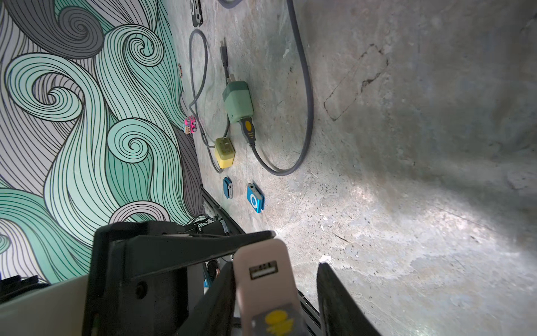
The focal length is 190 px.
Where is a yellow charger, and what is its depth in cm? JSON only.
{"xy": [224, 153], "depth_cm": 35.4}
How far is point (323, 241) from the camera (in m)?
0.203
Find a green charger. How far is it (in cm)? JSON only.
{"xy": [238, 102], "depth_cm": 25.5}
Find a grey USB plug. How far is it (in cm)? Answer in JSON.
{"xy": [275, 320], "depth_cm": 7.7}
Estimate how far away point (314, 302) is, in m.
0.239
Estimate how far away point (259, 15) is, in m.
0.213
